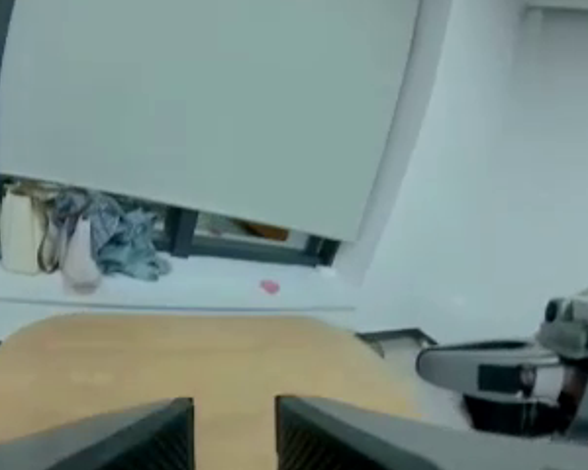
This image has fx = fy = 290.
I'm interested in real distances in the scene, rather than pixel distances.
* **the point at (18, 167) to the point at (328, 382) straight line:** 1231 mm
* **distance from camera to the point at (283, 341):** 783 mm
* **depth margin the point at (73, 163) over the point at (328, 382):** 182 mm
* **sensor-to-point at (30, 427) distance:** 269 mm
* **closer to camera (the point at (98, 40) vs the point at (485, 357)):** the point at (485, 357)
